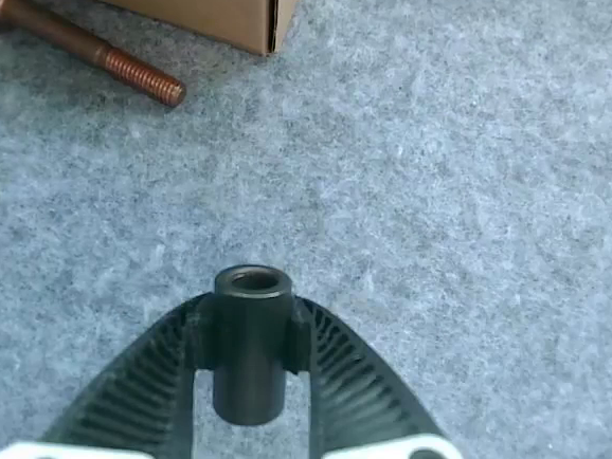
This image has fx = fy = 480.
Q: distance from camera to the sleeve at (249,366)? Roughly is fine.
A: Roughly 0.11 metres.
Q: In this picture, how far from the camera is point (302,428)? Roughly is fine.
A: Looks like 0.14 metres.
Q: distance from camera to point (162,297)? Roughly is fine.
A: 0.15 metres.
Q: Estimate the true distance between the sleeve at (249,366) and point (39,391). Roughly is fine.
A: roughly 0.07 metres
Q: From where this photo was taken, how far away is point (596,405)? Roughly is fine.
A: That's 0.15 metres.
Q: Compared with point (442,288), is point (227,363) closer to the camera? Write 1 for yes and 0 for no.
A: 1
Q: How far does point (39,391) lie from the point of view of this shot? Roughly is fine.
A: It's 0.14 metres away.
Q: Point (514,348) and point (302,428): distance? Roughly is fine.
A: My estimate is 0.07 metres.
